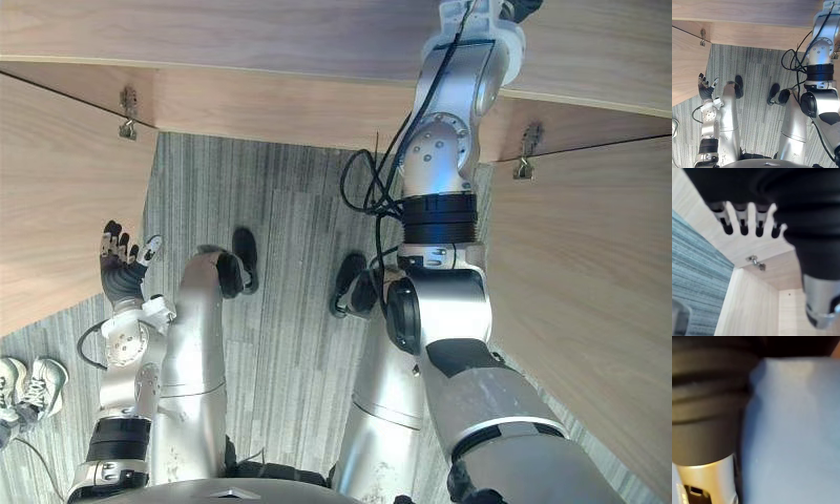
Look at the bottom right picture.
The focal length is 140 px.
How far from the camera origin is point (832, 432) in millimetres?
106

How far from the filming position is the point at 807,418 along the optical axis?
11.1 centimetres

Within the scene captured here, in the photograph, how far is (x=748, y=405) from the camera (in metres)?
0.117

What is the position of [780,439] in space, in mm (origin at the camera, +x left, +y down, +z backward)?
(-22, 18, -124)

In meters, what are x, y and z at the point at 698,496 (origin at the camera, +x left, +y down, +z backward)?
(0.038, 0.051, -0.085)

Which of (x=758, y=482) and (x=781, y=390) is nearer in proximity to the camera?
(x=781, y=390)

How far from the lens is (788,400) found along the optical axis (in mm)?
115

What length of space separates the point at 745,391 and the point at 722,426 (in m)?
0.025

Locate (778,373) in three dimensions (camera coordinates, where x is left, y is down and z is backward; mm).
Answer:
(-18, -36, -111)

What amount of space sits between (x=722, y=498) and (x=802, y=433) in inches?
3.15

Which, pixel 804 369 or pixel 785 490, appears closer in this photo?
pixel 804 369

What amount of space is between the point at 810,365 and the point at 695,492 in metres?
0.113

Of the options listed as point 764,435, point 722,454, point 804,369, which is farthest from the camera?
point 764,435

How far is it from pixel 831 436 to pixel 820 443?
1.0 centimetres

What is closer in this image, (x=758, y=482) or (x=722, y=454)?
(x=722, y=454)

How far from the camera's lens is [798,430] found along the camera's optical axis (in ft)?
0.381

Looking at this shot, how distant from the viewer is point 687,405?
64mm

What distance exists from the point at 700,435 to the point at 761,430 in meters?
0.068

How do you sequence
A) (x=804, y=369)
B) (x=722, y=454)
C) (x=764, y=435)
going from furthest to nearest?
1. (x=764, y=435)
2. (x=804, y=369)
3. (x=722, y=454)

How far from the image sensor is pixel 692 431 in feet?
0.232

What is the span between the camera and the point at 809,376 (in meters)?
0.100

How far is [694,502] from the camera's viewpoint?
8.8 centimetres
